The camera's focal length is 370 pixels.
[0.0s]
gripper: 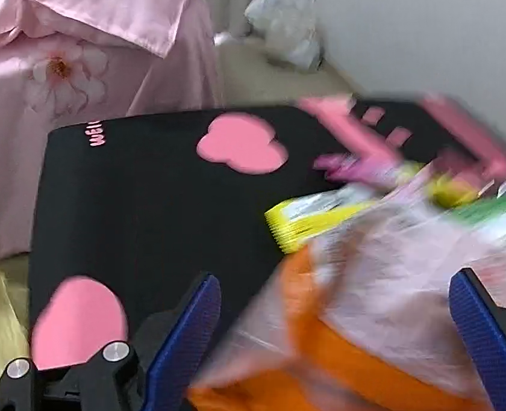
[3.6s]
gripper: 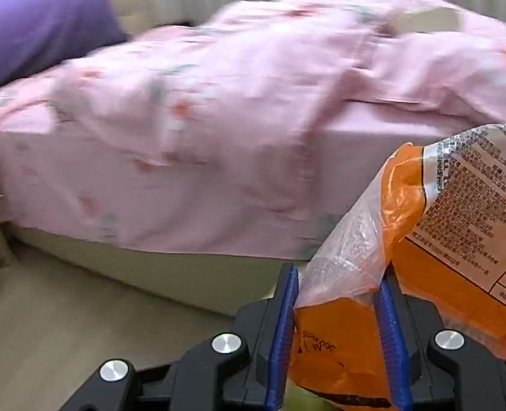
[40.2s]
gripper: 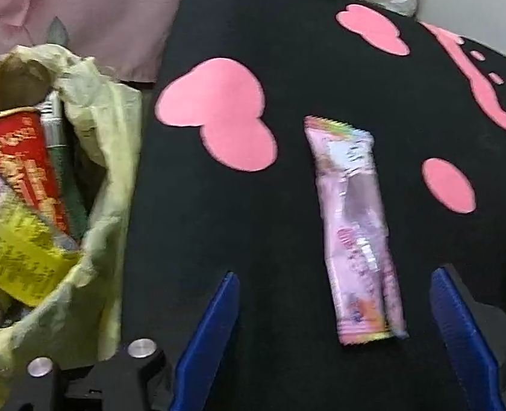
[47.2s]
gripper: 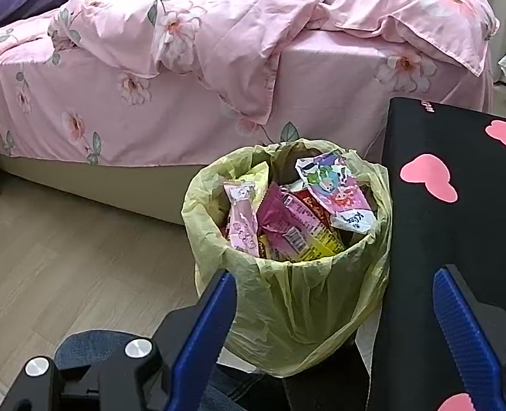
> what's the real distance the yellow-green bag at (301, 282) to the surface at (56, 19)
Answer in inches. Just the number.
37.2
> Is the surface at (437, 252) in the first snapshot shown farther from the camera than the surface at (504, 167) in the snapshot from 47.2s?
No.
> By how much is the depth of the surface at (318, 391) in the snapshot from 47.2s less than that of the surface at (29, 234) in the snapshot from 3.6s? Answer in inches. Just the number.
33.1
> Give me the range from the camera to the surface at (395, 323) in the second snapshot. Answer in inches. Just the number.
3.1
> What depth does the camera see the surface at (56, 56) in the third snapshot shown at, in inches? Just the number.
9.0
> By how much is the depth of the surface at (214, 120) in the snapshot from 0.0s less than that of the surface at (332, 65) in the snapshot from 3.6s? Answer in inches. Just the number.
7.3
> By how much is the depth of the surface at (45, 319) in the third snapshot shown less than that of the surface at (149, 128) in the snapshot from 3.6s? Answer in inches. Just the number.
18.2
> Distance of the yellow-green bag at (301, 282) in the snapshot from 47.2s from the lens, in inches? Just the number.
13.0
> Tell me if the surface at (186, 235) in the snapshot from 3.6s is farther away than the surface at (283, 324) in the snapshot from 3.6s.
Yes.
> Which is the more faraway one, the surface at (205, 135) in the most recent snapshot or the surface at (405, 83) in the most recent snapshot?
surface at (205, 135) in the most recent snapshot
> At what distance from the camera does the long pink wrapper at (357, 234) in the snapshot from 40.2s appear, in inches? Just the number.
6.2
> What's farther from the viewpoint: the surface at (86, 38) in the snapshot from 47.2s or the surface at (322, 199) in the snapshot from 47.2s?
surface at (86, 38) in the snapshot from 47.2s
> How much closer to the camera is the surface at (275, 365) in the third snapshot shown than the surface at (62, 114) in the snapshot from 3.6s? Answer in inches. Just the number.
26.8
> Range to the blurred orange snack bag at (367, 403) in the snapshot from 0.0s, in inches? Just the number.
4.8
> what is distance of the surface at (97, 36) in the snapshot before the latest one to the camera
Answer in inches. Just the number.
17.2
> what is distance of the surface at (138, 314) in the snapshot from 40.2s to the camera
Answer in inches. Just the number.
5.1
